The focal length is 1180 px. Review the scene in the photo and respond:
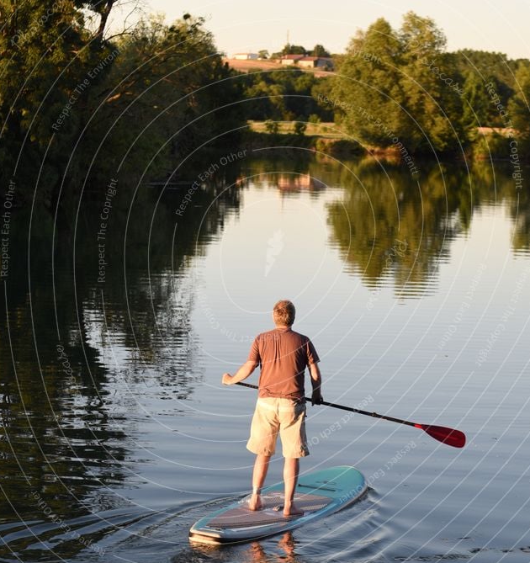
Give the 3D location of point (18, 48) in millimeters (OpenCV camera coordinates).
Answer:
(-10832, -10224, 51965)

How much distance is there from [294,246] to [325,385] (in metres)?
23.7

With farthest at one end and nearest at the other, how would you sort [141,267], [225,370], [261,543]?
[141,267]
[225,370]
[261,543]

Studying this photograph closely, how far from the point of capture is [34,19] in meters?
51.9

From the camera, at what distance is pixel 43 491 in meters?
13.9

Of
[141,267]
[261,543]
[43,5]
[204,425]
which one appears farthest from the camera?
[43,5]

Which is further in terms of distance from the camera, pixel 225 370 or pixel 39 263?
pixel 39 263

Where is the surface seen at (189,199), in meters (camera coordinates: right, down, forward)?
(-4.56, -4.99, 71.70)

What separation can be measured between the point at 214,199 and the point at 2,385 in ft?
172

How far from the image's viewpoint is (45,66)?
52.3 metres

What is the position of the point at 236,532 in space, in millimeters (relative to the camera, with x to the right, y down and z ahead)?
(-292, 2596, 12273)

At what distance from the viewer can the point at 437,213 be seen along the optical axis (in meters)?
65.1

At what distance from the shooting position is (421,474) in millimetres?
15584

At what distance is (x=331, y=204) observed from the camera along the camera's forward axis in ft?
223

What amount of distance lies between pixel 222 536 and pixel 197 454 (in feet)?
13.7

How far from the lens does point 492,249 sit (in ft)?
150

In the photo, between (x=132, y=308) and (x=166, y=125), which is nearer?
(x=132, y=308)

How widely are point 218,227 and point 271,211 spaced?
1070 cm

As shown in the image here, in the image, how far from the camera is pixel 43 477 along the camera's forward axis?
14571mm

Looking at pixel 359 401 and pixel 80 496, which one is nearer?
pixel 80 496

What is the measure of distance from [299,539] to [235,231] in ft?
130

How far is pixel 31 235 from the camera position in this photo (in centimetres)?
4750

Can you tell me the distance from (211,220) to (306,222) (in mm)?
5343
